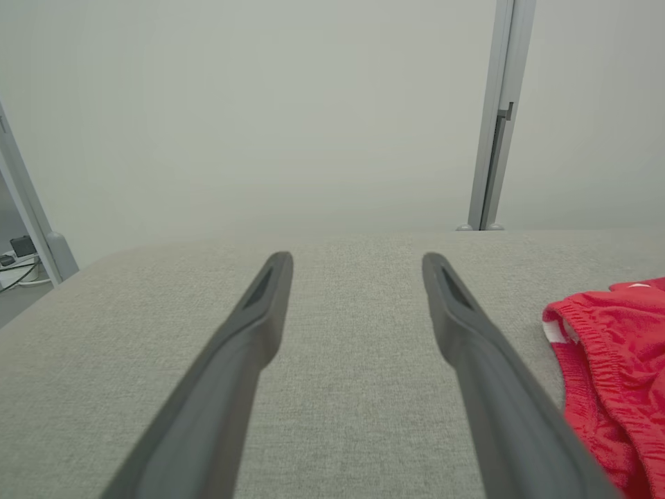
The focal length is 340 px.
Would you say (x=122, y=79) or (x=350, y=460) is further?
(x=122, y=79)

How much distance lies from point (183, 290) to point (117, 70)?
560 millimetres

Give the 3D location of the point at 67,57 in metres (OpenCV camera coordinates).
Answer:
(-0.514, -0.372, 0.674)

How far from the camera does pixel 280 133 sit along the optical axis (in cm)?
70.7

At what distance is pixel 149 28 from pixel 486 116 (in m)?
0.665

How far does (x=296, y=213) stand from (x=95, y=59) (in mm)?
488

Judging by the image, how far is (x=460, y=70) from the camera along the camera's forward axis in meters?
0.612

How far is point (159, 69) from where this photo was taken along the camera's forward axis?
0.671m

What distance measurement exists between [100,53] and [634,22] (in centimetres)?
100.8

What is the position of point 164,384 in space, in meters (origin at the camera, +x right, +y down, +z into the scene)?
(-0.123, 0.099, 0.263)

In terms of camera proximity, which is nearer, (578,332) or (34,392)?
(578,332)

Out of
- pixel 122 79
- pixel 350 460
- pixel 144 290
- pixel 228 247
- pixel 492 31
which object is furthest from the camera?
pixel 122 79

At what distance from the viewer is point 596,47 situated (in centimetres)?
56.2

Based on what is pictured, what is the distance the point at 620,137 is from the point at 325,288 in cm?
72.4

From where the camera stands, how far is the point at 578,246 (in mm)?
396

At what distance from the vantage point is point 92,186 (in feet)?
2.659

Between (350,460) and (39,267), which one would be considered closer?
(350,460)

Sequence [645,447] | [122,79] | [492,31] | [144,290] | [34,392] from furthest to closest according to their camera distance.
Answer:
1. [122,79]
2. [492,31]
3. [144,290]
4. [34,392]
5. [645,447]

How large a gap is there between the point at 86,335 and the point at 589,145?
0.878m

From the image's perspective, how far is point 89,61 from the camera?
0.675 metres

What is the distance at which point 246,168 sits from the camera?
0.751m

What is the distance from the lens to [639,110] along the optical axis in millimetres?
603

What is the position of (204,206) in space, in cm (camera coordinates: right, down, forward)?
(-29.1, -9.9, 80.7)
